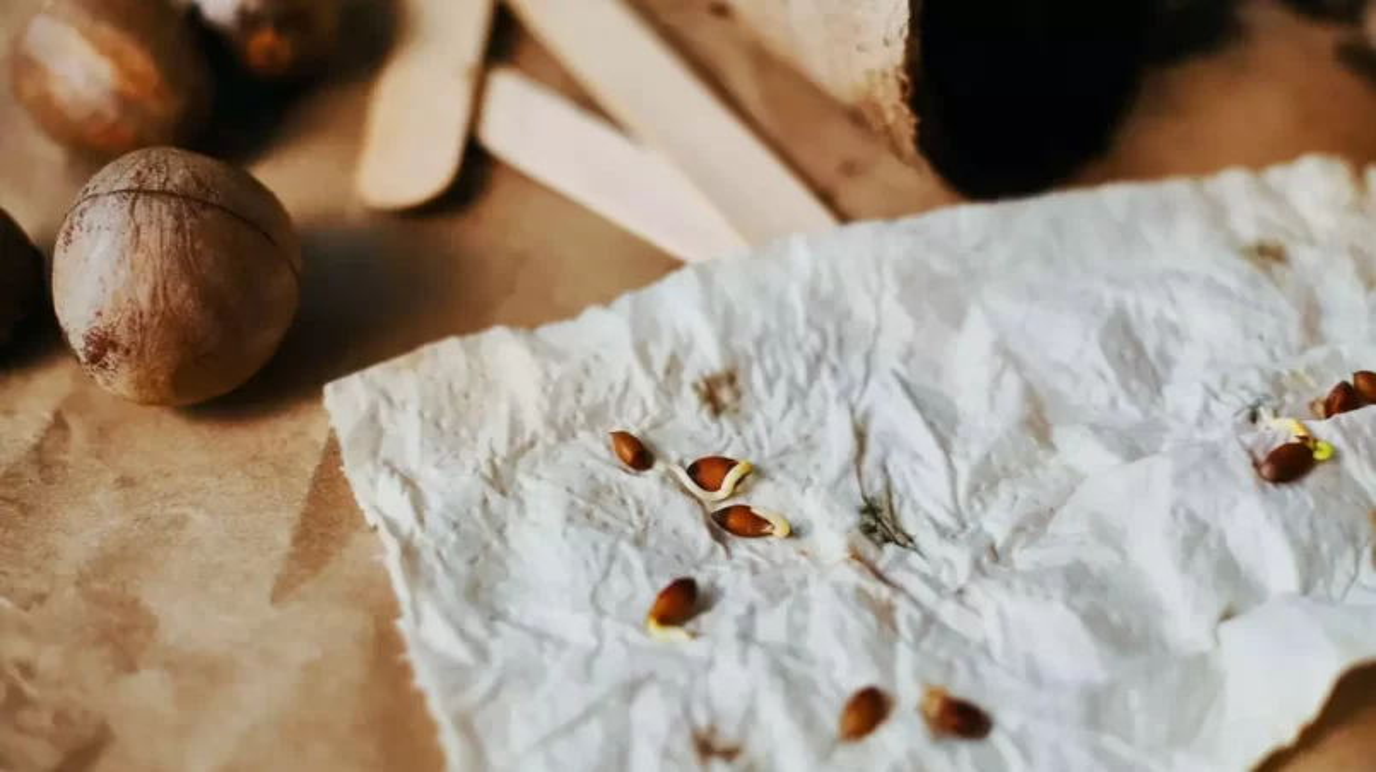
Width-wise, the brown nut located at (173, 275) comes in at 0.02 metres.
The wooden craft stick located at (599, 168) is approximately 0.01 metres in width.
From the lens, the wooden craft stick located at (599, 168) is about 0.18 metres away.
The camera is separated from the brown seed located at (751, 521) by 0.14 metres.
